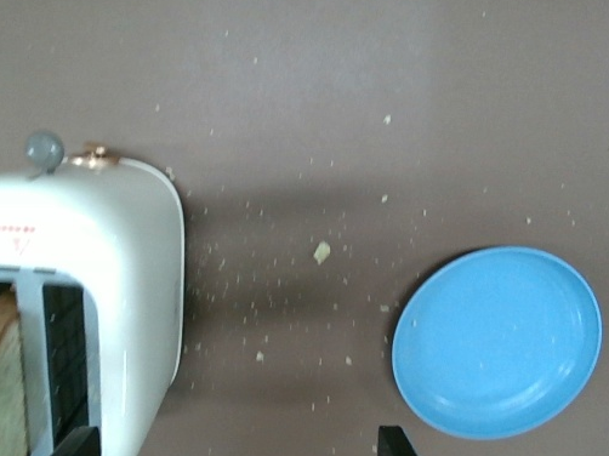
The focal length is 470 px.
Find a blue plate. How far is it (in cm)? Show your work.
Location: (497, 338)
Edge pixels: (422, 418), (572, 268)
Size in the image = sqrt((572 - 422)^2 + (418 - 268)^2) = 212 px
True size ≈ 19.8 cm
Distance from the camera = focal length * true size / size in the image = 470 * 19.8 / 212 = 43.9 cm
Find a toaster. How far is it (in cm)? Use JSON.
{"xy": [79, 234], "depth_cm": 27.3}
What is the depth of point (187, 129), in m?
0.41
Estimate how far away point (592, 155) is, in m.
0.42
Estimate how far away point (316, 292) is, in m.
0.45
